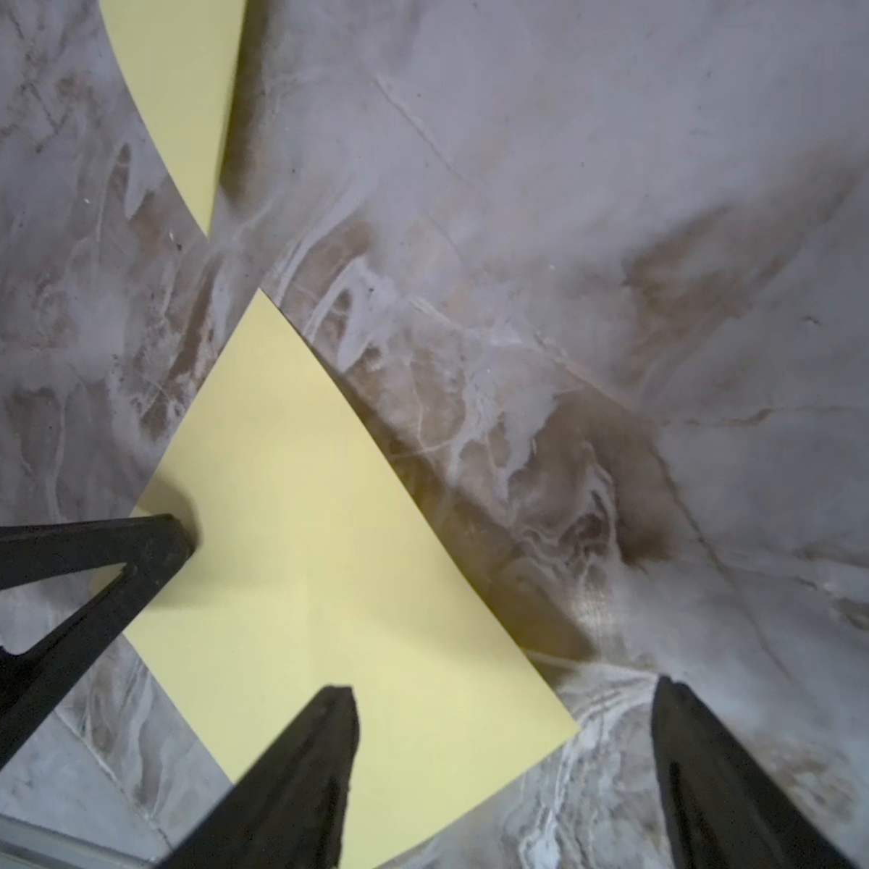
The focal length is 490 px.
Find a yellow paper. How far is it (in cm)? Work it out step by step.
Pixel: (320, 592)
Opposite edges: (176, 432), (451, 821)
Size in the image = √((451 - 176)² + (821 - 432)²) = 476 px
Physical size ≈ 15.0 cm
Distance from the camera = focal length · physical size / size in the image = 490 · 15.0 / 476 = 15.4 cm
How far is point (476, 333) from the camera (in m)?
0.128
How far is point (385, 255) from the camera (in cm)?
13.3
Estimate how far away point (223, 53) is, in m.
0.127
